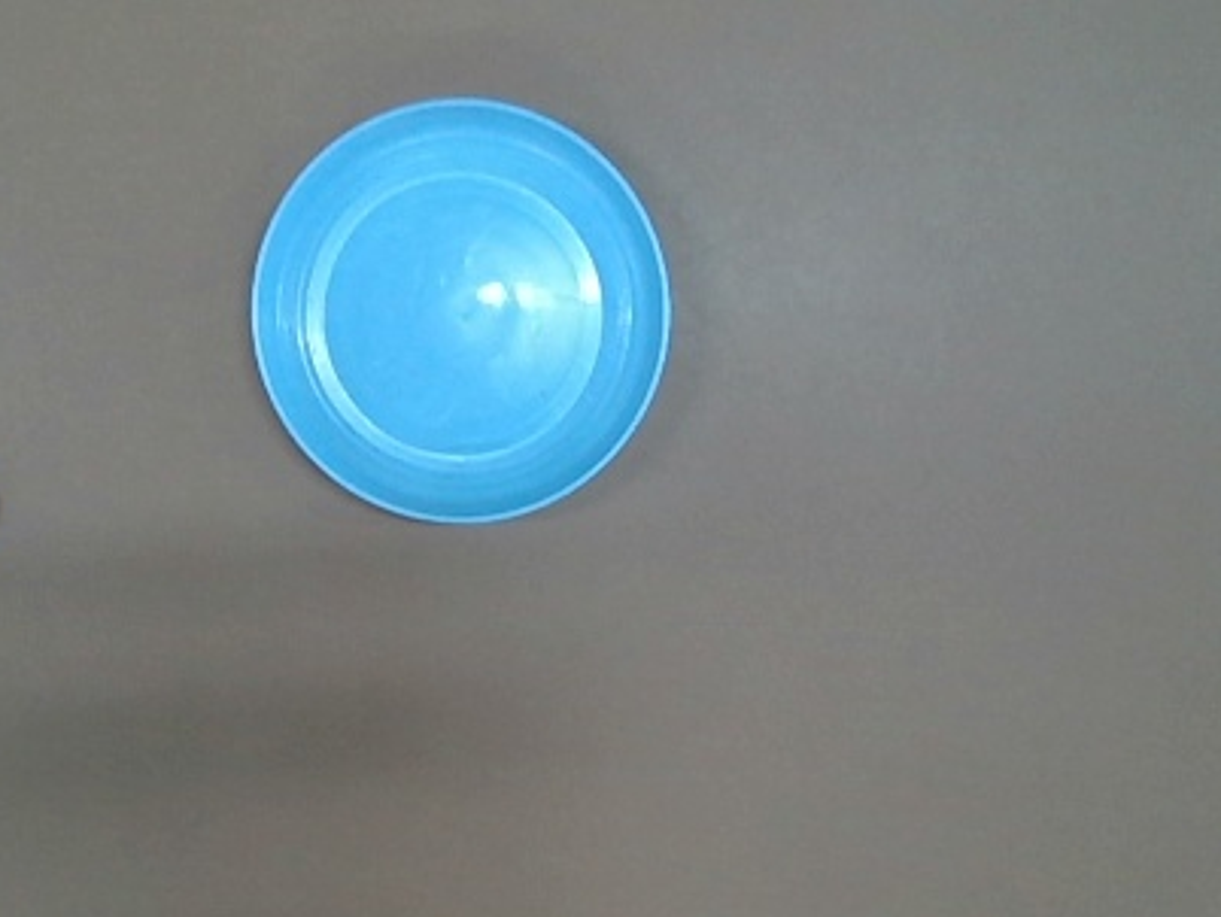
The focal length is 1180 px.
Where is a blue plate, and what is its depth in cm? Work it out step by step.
Location: (463, 280)
Edges: (461, 101), (461, 520)
Size in the image = 520 - 101 = 419 px
Physical size ≈ 19.8 cm
Depth = focal length · physical size / size in the image = 1180 · 19.8 / 419 = 55.8 cm
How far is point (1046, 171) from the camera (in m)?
0.56
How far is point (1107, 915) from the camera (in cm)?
60.9
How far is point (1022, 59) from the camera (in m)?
0.56
